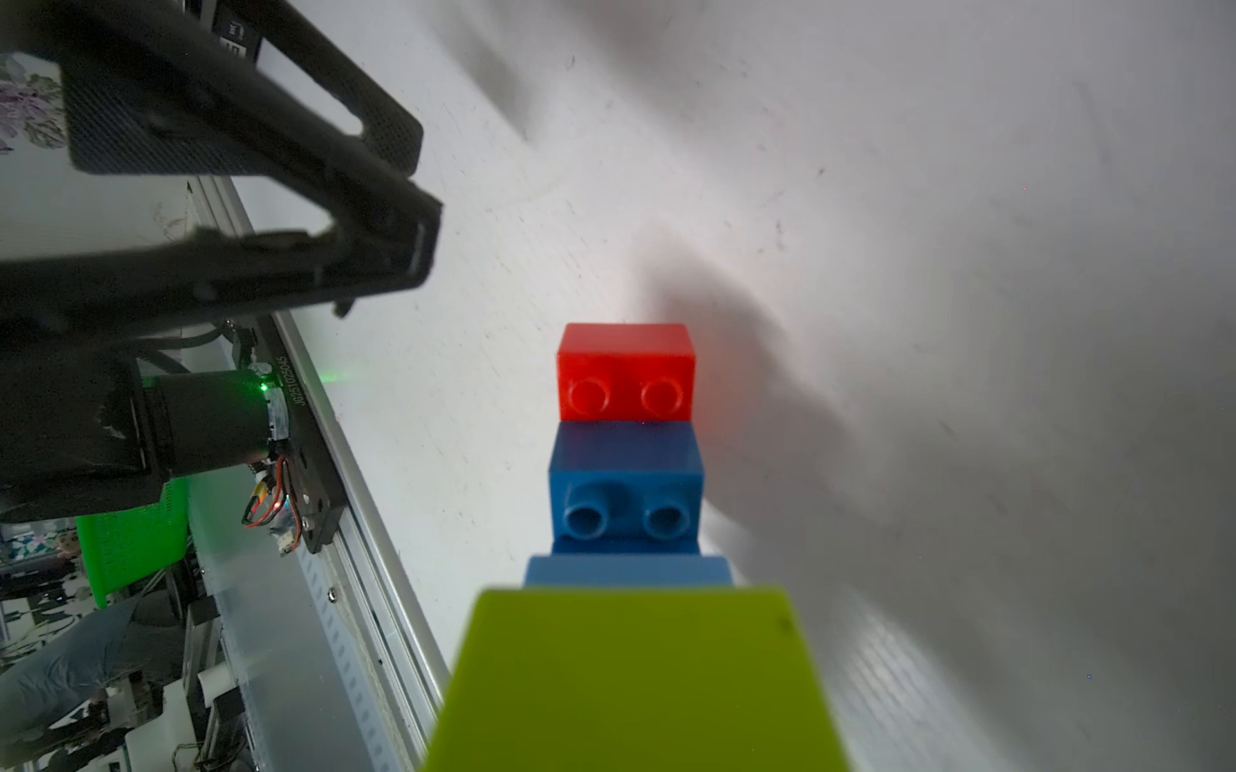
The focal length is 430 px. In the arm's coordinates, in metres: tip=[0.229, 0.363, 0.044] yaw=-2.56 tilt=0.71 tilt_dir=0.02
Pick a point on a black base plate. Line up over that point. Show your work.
Black base plate: pixel (297, 406)
Spot straight below the gripper: (695, 561)
Error right in the picture ≈ -0.298 m
Error up in the picture ≈ 0.013 m
Picture right, in the arm's axes = (cos(yaw), sin(yaw)) = (cos(-2.56), sin(-2.56)) = (-0.836, -0.549)
Picture up, in the arm's axes = (-sin(yaw), cos(yaw)) = (0.549, -0.836)
Move = error right * picture right + error up * picture up = -0.298 * (-0.836, -0.549) + 0.013 * (0.549, -0.836) = (0.256, 0.153) m
New position = tip + move = (0.229, 0.363) + (0.256, 0.153) = (0.485, 0.516) m
Distance to move = sqrt(0.256^2 + 0.153^2) = 0.298 m
Lined up before moving (within 0.02 m)? 0.298 >= 0.02, so no
